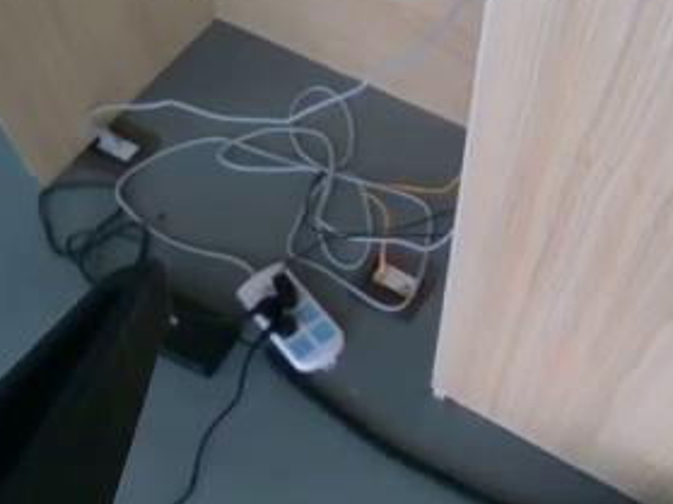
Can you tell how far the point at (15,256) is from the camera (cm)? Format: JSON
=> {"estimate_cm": 124.9}
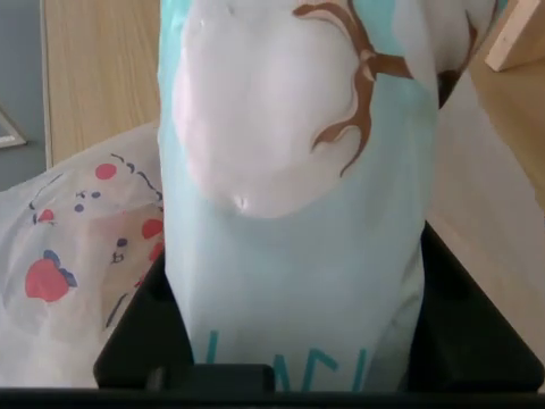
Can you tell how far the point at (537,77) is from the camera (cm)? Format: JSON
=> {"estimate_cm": 34.9}
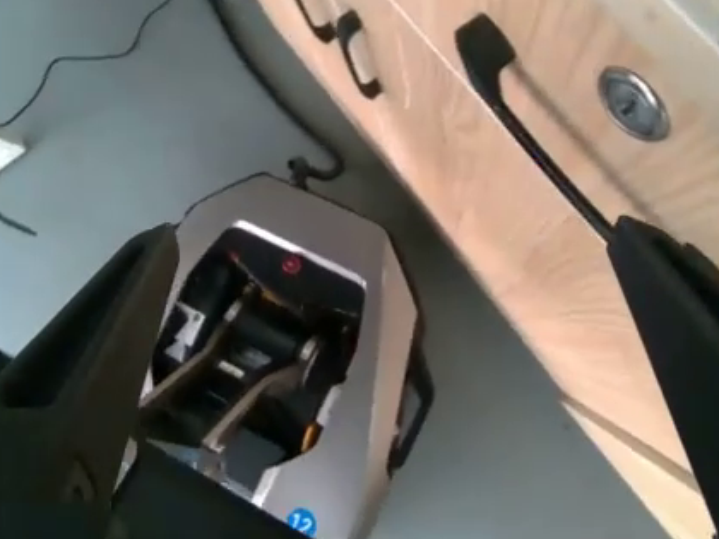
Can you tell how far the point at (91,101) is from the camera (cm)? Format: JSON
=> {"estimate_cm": 118.2}
